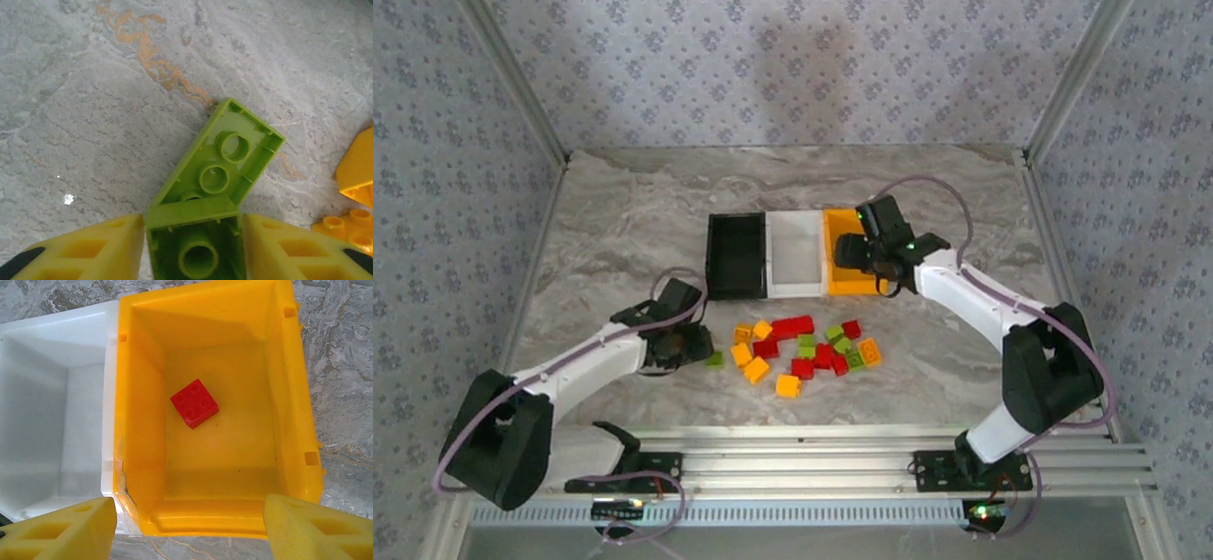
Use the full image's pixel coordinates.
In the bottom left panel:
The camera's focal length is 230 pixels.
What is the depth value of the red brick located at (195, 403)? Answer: Somewhere near 20.0 centimetres.
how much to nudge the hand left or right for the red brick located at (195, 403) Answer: 0.6 centimetres to the right, roughly.
